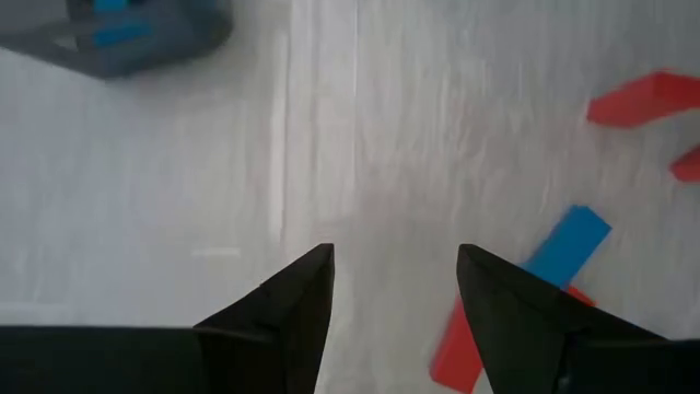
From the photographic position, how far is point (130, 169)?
27.1 centimetres

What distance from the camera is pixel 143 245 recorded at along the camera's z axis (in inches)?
10.61

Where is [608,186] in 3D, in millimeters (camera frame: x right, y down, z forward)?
(186, -11, 256)

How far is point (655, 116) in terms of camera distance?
0.22 meters

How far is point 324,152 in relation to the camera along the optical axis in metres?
0.27

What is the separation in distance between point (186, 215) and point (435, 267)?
192mm

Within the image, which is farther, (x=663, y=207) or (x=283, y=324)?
(x=663, y=207)

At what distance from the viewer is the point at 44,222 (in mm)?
273

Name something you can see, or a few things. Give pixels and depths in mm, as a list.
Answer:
- blue bar (564,245): 237 mm

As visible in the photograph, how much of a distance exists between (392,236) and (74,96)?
0.888 feet

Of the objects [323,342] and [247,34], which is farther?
[247,34]

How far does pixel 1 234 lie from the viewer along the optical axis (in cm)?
27.4

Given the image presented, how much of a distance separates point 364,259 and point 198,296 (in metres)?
0.13

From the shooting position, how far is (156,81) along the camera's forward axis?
273 millimetres

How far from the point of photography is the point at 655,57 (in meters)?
0.26

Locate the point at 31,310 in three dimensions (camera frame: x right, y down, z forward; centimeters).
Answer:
(-24.9, 8.4, 27.1)

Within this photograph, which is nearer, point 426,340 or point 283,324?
point 283,324
